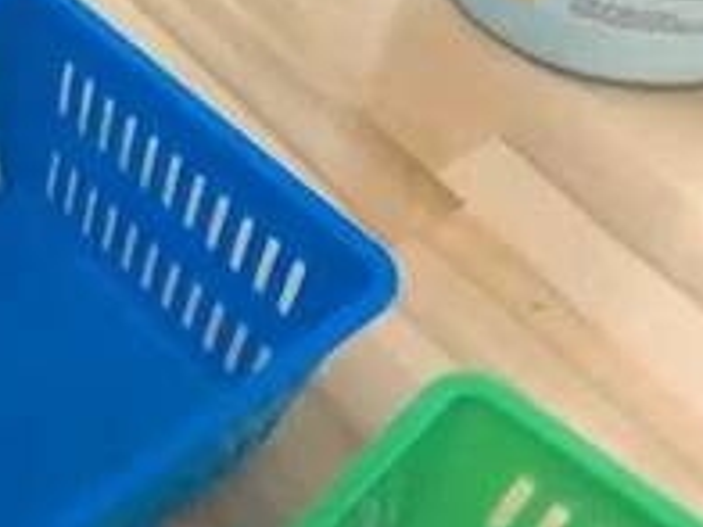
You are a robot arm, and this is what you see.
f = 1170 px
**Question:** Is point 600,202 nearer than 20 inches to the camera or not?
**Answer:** Yes.

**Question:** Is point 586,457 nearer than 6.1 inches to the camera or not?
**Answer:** No.

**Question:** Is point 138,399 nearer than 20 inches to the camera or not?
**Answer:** Yes.

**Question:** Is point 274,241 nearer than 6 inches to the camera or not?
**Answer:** No.

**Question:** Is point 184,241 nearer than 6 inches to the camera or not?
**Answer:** No.

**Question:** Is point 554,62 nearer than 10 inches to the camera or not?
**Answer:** No.

